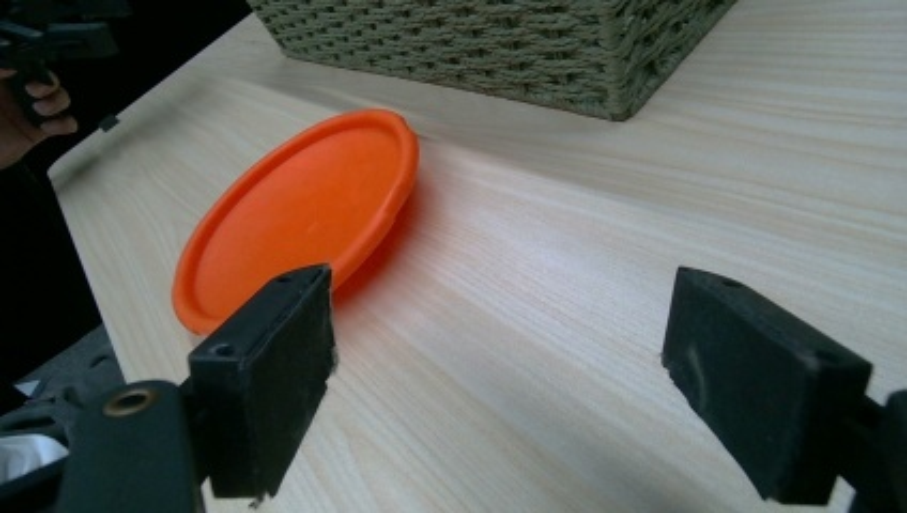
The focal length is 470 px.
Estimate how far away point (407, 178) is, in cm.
20.8
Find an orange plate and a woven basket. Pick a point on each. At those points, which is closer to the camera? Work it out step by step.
Orange plate: pixel (306, 210), depth ≈ 26.1 cm
Woven basket: pixel (578, 56), depth ≈ 20.7 cm
Comparison: 20.7 < 26.1
Closer: woven basket
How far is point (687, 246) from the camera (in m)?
0.164
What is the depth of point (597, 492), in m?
0.128
